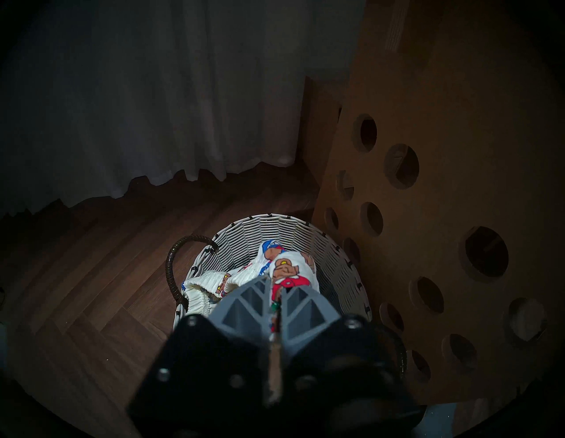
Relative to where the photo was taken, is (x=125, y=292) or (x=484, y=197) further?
(x=125, y=292)

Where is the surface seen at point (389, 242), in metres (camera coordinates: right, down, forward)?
(0.159, 0.035, 0.298)

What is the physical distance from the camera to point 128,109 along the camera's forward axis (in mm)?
715

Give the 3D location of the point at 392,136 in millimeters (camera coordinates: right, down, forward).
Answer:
(142, -101, 254)

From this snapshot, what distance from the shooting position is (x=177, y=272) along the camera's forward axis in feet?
2.347

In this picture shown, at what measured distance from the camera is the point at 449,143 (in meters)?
0.185

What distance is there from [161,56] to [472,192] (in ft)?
2.938

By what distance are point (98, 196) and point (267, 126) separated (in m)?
0.860

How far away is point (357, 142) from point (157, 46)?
73.7cm

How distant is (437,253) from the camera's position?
0.226m

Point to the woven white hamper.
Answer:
(333, 263)

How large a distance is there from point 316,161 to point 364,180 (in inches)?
26.94

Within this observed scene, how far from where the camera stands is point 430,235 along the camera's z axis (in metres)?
0.231

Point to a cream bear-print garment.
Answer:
[290,268]

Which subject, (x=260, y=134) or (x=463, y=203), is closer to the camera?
(x=463, y=203)

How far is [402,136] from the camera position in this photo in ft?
0.783

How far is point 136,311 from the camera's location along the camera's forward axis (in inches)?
24.16

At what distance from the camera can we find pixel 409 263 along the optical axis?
269 mm

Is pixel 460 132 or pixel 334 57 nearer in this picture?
pixel 460 132
